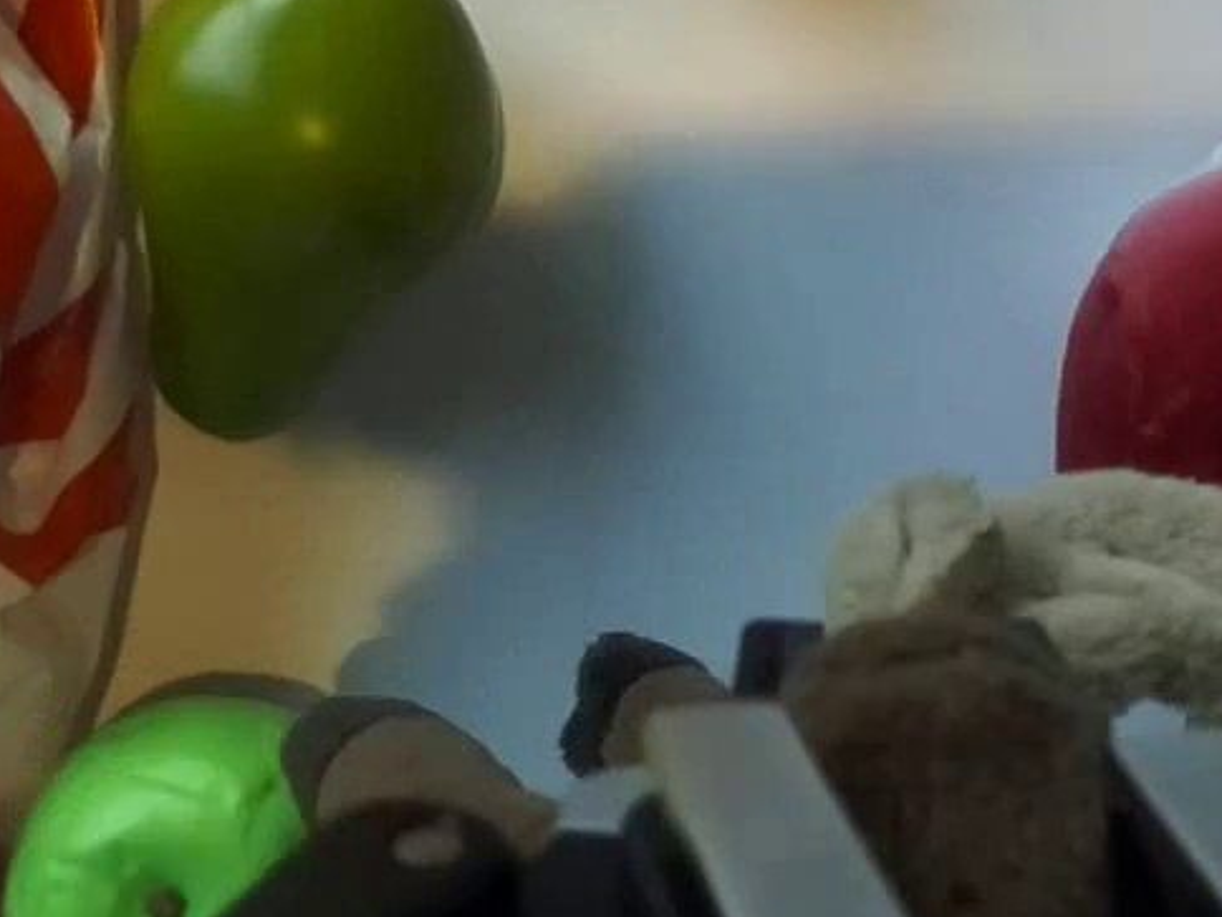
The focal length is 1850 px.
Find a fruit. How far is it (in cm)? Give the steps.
Position in the image: (311, 92)
Opposite edges: (140, 206), (499, 149)
Apparent span = √((499 - 140)² + (206 - 149)²) = 363 px
Real span ≈ 6.4 cm
Distance from the camera = focal length × real span / apparent span = 1850 × 6.4 / 363 = 32.6 cm
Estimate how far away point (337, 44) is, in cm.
31.0
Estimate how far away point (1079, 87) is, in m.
0.35
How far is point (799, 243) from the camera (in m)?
0.36
